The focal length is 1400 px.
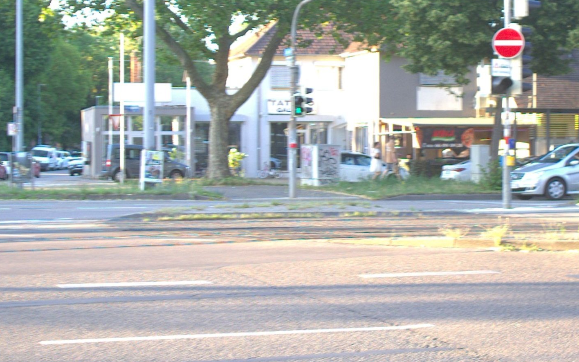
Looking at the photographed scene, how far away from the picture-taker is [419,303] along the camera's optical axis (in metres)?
10.9

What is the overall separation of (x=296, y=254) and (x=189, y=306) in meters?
4.00

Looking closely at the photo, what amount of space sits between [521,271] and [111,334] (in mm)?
5212

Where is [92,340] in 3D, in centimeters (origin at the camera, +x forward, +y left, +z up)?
(884, 124, -100)

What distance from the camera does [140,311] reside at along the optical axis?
997 cm

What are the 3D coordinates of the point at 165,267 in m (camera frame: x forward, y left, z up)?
(12.77, 1.13, -0.78)

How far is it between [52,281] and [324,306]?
253 cm

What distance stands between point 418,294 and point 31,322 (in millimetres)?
3331

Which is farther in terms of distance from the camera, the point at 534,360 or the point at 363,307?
the point at 363,307

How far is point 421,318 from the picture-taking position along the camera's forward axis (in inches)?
397

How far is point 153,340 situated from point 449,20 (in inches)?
1293

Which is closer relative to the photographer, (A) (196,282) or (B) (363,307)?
(B) (363,307)

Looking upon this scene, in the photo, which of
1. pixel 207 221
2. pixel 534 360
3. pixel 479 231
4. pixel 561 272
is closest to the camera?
pixel 534 360

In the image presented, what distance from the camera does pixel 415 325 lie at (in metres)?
9.70

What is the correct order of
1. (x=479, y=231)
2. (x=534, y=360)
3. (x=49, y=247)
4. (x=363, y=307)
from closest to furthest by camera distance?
(x=534, y=360) < (x=363, y=307) < (x=49, y=247) < (x=479, y=231)

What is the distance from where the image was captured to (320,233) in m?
16.4

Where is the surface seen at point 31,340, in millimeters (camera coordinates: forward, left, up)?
(8690, 1601, -988)

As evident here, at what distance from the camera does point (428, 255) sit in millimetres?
14206

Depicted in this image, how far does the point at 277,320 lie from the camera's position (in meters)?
9.83

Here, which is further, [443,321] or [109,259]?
[109,259]

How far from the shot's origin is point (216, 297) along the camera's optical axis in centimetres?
1083

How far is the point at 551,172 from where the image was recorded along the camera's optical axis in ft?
124

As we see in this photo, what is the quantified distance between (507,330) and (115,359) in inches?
112
